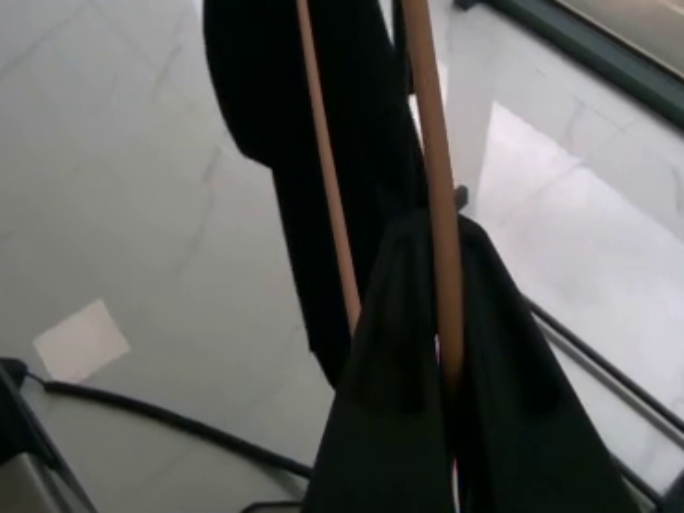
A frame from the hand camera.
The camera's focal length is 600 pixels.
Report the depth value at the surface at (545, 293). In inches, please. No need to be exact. 48
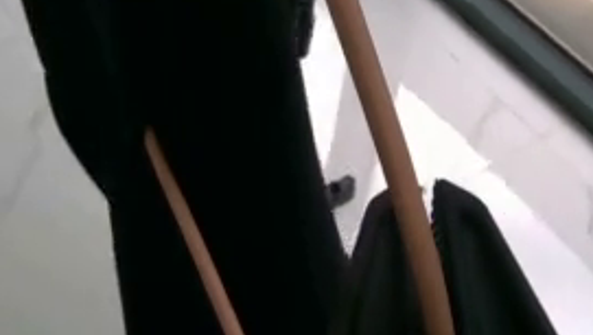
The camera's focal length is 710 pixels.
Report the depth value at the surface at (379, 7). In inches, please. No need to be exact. 67
